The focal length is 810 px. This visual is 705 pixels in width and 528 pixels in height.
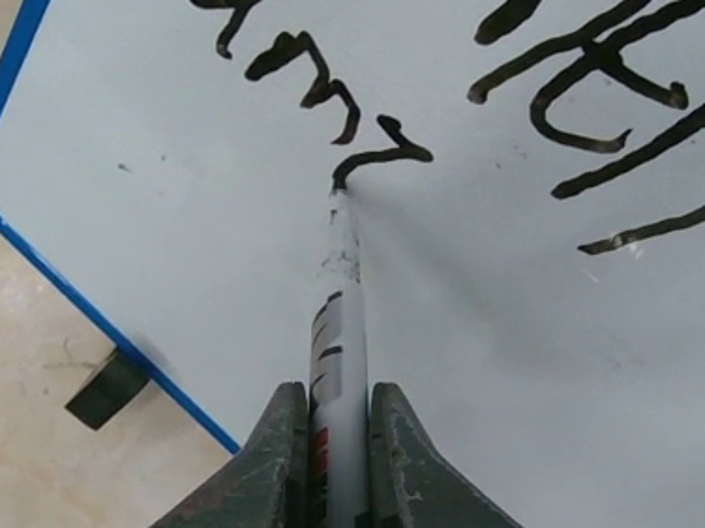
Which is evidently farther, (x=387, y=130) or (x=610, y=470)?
(x=610, y=470)

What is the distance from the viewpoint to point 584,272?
0.537 feet

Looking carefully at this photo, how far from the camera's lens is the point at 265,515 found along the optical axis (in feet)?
0.265

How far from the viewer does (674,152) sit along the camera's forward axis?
0.142 metres

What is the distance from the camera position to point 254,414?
9.39 inches

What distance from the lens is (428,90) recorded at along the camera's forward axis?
158 millimetres

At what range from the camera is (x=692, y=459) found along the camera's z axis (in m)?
0.176

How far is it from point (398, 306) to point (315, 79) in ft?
0.184

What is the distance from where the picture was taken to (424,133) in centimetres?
16.4

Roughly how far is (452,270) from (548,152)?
0.122ft

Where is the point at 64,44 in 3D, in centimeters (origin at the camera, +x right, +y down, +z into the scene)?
(-6.8, -5.2, 19.4)

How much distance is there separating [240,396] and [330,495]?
0.482 ft

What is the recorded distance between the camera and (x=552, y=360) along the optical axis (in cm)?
17.9

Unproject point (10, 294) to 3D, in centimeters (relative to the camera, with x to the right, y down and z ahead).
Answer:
(-11.6, 1.1, 27.6)

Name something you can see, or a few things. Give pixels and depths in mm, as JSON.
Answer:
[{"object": "whiteboard", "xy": [625, 470], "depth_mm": 186}, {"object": "thin white marker", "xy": [338, 302], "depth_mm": 149}]

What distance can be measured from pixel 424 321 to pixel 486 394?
24 millimetres

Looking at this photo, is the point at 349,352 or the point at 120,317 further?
the point at 120,317

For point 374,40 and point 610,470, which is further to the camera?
point 610,470
